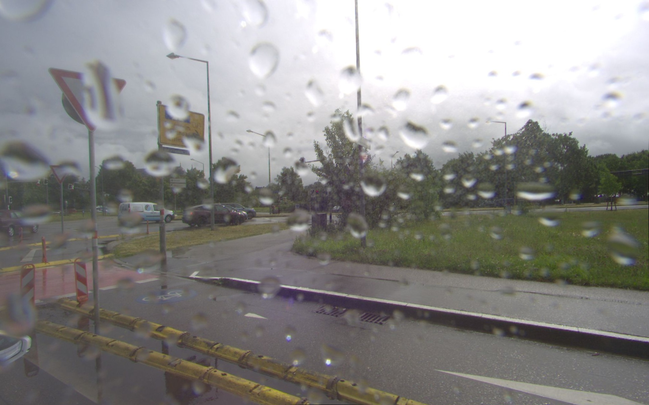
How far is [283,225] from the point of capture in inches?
891

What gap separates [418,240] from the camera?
9561 millimetres

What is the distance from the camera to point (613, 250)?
7425 millimetres

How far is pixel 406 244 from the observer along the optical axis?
896 centimetres

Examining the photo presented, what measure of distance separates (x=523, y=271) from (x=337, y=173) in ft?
34.7

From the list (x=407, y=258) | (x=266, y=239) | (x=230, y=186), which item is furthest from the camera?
(x=230, y=186)

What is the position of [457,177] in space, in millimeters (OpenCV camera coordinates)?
(25559, -5725, 63890)

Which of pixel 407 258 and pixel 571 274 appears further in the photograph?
pixel 407 258

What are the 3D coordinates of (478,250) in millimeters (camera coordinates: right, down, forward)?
(3907, 1022, 8438)

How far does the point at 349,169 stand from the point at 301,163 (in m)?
19.2

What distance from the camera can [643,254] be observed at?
7.06 metres

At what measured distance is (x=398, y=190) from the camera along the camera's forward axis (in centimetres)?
1927

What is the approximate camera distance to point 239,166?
62336 millimetres

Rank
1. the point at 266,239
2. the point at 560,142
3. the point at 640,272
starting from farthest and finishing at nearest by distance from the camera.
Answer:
the point at 560,142 > the point at 266,239 > the point at 640,272

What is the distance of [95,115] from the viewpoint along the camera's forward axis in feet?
14.6

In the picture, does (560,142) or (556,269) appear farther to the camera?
(560,142)

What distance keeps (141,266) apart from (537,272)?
9.24 meters

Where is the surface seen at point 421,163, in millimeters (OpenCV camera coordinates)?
(17092, -7752, 58978)

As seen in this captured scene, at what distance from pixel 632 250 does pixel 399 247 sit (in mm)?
5205

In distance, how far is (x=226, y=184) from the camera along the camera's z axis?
60.2m

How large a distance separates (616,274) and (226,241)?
42.7 feet

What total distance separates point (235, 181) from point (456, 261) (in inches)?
2348

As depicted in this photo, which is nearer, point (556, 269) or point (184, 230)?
point (556, 269)
